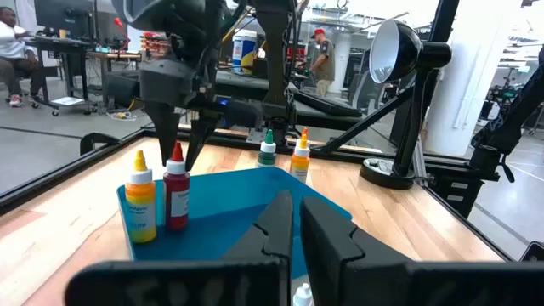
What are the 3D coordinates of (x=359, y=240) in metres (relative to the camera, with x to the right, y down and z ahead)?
(0.021, 0.021, 0.068)

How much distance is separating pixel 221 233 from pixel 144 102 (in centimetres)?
21.2

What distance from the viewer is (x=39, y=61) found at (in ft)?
11.06

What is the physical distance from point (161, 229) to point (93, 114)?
12.720 ft

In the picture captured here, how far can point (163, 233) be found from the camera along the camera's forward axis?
394mm

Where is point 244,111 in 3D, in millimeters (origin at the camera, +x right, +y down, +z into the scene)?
(-41, -60, 377)

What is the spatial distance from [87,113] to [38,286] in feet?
12.92

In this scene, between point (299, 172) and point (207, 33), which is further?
point (299, 172)

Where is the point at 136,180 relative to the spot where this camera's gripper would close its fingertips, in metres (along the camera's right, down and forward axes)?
(-0.181, 0.011, 0.229)

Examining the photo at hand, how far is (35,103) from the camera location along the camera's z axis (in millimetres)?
3548

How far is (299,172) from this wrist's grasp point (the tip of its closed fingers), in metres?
0.41

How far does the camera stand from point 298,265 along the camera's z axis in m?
0.33

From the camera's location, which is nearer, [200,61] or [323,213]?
[323,213]

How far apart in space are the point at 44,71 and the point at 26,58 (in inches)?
8.62

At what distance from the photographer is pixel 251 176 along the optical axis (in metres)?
0.46

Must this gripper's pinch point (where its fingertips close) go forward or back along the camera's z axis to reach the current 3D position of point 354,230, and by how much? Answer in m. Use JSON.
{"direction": "back", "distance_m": 0.036}

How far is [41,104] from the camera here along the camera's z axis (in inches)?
141.03

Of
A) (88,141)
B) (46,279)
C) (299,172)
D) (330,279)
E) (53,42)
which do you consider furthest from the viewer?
(53,42)

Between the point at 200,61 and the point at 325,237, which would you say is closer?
the point at 325,237

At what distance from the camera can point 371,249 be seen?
6.3 centimetres

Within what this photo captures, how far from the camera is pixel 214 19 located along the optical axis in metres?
0.32

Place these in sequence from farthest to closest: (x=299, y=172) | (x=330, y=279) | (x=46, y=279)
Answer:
(x=299, y=172) > (x=46, y=279) > (x=330, y=279)

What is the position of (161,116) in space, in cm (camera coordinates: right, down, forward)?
(-13.9, -4.9, 33.5)

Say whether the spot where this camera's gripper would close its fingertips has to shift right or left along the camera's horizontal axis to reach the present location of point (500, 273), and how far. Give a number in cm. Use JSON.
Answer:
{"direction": "right", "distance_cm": 2.0}

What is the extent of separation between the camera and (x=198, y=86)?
0.33 metres

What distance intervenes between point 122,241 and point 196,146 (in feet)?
0.57

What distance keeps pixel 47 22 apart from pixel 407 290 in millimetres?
4592
